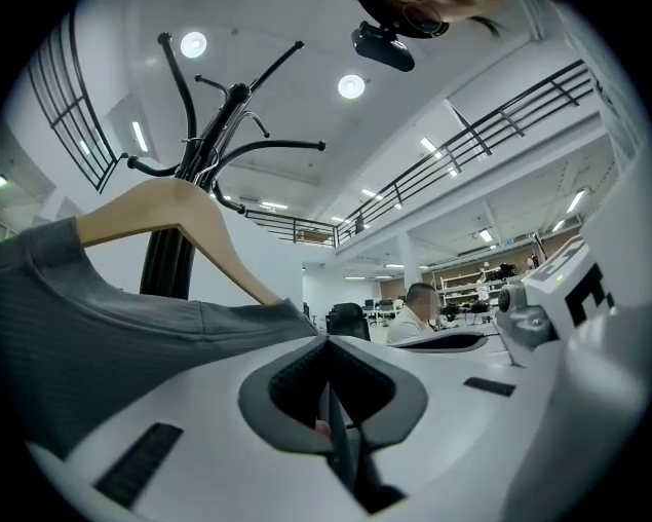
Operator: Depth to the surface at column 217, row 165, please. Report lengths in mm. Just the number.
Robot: 181
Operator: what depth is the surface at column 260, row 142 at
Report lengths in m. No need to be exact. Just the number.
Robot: 0.22
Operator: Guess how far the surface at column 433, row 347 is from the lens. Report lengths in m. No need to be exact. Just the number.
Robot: 0.11
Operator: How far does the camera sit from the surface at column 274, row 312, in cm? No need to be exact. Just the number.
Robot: 17
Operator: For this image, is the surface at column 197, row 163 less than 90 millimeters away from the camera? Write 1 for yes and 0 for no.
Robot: 0
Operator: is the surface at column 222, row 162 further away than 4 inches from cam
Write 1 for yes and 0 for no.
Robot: 1
